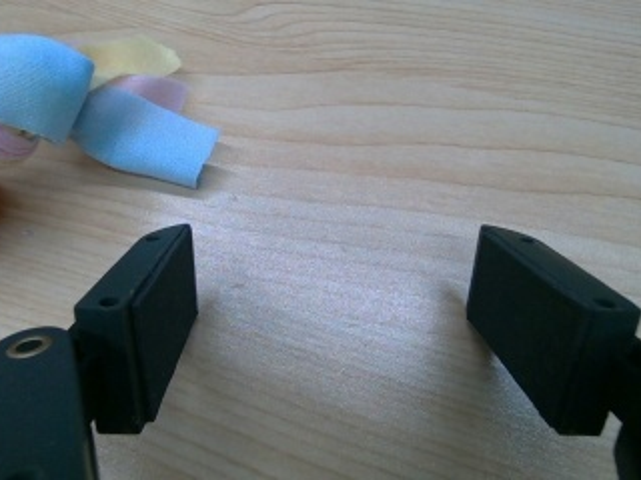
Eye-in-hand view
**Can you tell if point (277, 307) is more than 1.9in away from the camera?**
yes

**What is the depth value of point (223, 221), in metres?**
0.115

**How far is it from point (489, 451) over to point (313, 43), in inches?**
5.2

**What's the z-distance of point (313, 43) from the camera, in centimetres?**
15.0

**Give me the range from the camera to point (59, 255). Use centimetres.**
10.8

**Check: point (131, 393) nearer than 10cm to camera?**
yes

